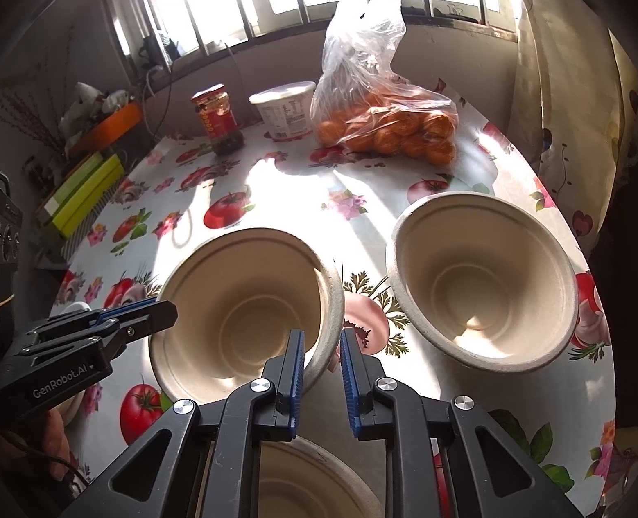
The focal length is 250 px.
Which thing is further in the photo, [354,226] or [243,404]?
[354,226]

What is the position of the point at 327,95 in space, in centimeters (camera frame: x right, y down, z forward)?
(1.2, -23.2, 30.2)

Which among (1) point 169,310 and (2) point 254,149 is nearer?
(1) point 169,310

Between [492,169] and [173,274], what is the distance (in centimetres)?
35.7

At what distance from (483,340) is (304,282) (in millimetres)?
131

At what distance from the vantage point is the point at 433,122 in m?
0.251

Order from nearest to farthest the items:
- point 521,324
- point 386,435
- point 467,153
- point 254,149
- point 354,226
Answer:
point 386,435
point 521,324
point 354,226
point 467,153
point 254,149

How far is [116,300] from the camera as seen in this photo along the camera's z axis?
0.242 m

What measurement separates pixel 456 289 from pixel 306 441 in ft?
0.466

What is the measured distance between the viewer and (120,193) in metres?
0.430

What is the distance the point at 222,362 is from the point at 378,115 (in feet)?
1.054

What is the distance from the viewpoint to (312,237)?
0.234 m

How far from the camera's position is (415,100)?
10.58 inches

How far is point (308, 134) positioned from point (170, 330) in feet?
1.264

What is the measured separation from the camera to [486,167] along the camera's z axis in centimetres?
25.2

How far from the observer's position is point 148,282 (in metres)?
0.246

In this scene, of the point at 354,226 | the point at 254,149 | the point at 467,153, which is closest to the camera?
the point at 354,226

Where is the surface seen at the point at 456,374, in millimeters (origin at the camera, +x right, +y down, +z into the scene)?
(88, 73, 130)

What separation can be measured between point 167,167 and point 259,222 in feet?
1.387

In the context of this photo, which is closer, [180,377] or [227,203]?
[180,377]

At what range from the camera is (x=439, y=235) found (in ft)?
0.541

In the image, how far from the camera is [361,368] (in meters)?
0.087

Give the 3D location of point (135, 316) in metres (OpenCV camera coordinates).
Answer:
(-0.113, 0.033, 0.121)
